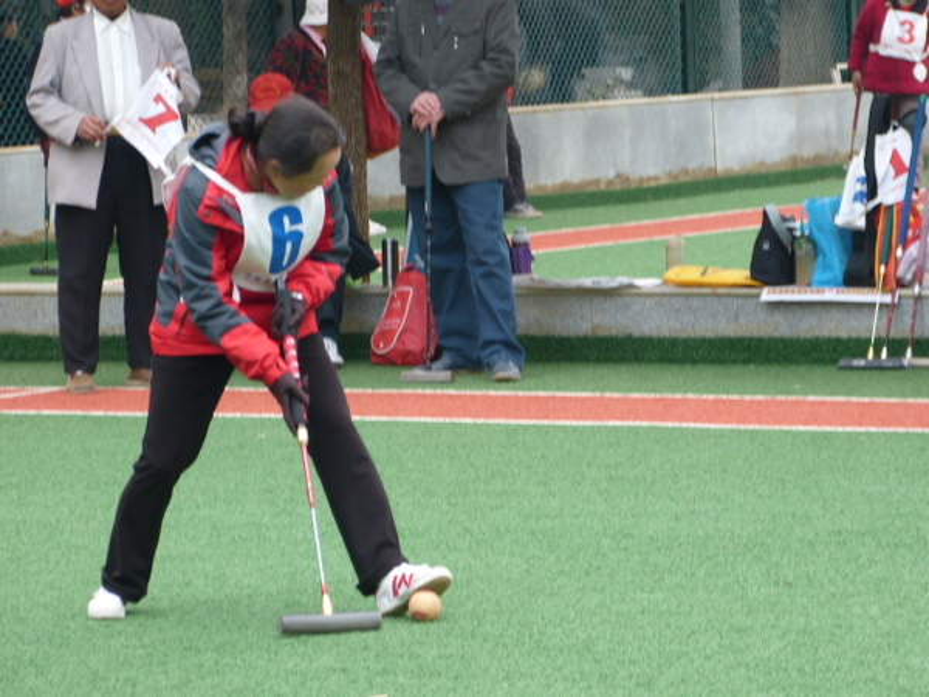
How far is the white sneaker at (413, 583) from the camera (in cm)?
1238.0
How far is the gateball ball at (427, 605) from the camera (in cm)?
1236.0
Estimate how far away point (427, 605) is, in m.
12.322
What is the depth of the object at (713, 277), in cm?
2140.0
